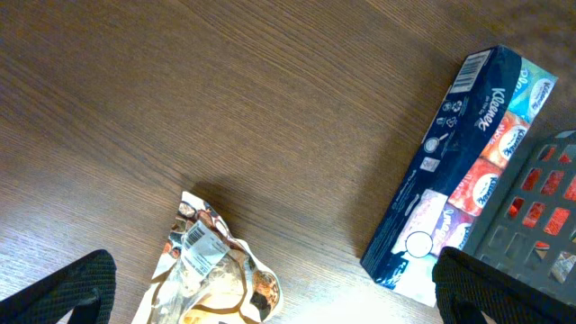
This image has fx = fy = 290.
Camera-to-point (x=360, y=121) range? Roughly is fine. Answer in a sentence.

Its depth is about 32 cm.

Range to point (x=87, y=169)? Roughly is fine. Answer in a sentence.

The depth is 29 cm.

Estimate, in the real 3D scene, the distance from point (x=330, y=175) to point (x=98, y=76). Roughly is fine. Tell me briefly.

About 25 cm, straight-line.

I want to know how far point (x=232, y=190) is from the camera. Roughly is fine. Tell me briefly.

Around 31 cm.

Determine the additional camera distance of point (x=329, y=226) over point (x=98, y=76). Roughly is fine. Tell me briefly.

Roughly 6 cm.

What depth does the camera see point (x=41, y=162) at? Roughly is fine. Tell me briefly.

Estimated at 28 cm.

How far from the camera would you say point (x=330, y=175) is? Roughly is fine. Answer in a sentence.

Its depth is about 33 cm.

